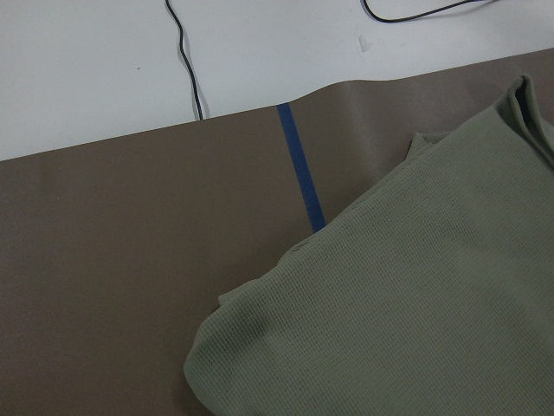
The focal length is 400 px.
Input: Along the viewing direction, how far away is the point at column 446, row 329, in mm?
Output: 250 millimeters.
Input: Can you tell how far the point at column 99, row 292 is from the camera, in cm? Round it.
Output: 27 centimeters.
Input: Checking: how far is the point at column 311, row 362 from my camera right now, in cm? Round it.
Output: 24 centimeters.
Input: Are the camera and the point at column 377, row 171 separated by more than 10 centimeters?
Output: Yes.
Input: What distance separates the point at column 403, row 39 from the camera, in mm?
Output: 489 millimeters.
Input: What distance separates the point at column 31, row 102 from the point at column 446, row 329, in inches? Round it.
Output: 19 inches.
